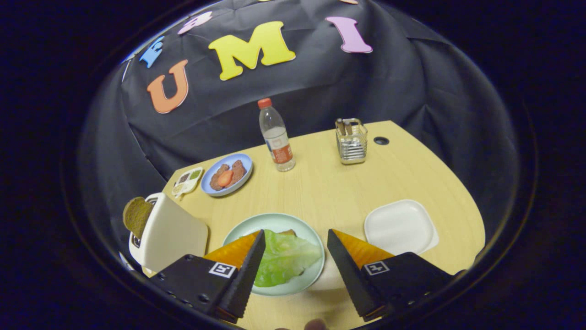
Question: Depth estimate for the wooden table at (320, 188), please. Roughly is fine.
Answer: 36 cm.

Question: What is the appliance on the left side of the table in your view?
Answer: It's a white toaster with a slice of bread sticking out.

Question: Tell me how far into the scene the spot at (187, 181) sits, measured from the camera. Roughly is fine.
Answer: 50 cm.

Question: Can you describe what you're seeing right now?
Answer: My two gripper fingers are over a light wooden table set with food on plates, a bottle, a toaster, a rack and a white dish, in front of a dark cloth with colourful letters on it.

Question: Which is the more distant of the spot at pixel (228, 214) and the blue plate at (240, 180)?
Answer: The blue plate at (240, 180).

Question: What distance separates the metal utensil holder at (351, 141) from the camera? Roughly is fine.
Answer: 37 cm.

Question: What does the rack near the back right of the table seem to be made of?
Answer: Shiny metal

